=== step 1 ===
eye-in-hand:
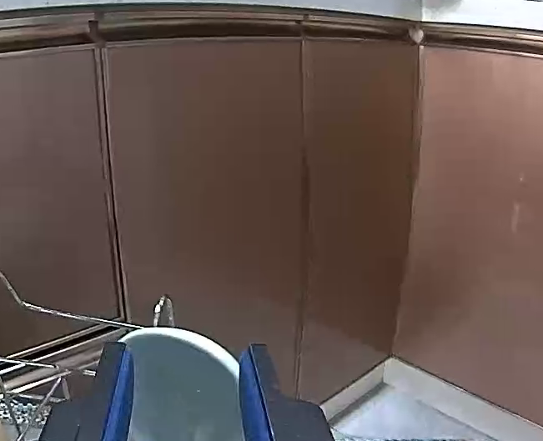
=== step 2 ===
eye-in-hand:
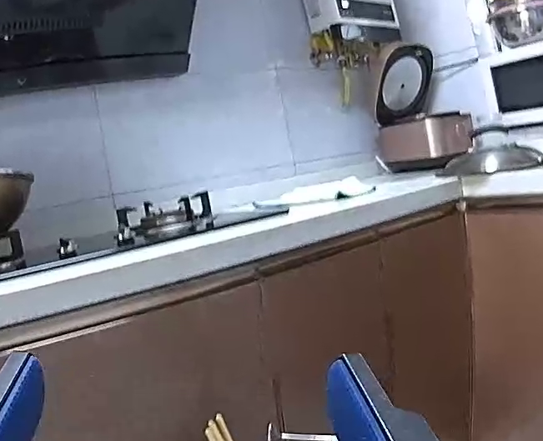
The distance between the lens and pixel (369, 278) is 38 inches.
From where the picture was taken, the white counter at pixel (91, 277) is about 25 inches away.
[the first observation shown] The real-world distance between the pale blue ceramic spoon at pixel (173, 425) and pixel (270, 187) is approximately 21 inches.
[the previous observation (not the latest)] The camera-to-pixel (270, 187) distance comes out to 26 inches.
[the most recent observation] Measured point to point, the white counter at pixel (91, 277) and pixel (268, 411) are 15 inches apart.
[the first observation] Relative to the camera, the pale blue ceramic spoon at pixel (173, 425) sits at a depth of 6 inches.
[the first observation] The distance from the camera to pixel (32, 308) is 18 inches.
